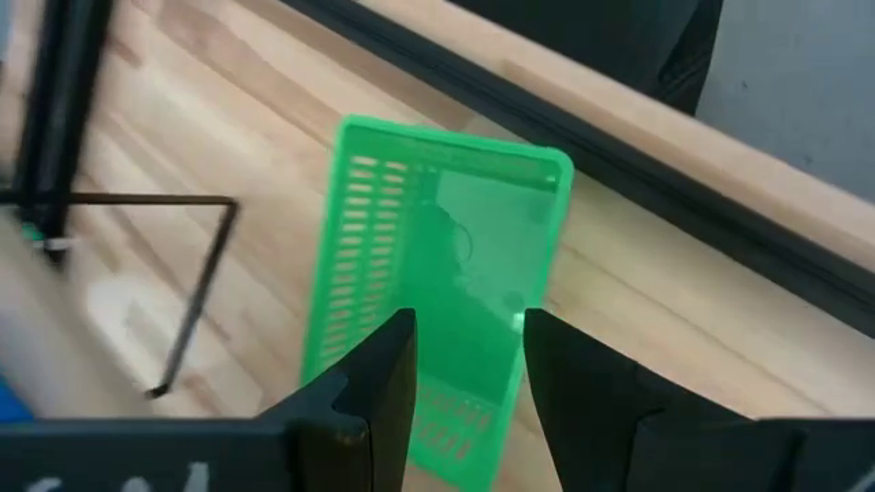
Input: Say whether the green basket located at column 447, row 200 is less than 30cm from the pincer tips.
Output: yes
